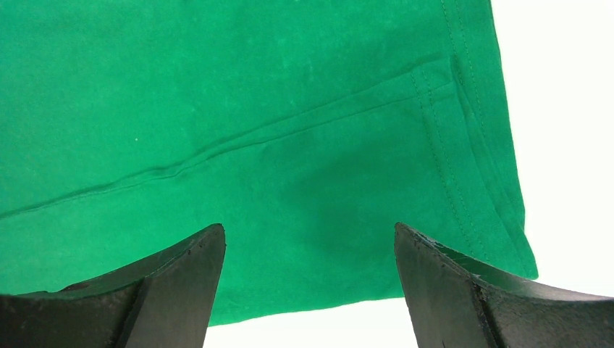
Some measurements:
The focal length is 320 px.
Is the camera closer to the spot at (81, 51) than to the spot at (592, 95)? True or false?
False.

Please identify which of the spot at (305, 329) and the spot at (595, 48) is nearest the camera.
The spot at (595, 48).

which of the spot at (98, 140) and the spot at (397, 142) does the camera see from farther away
The spot at (98, 140).

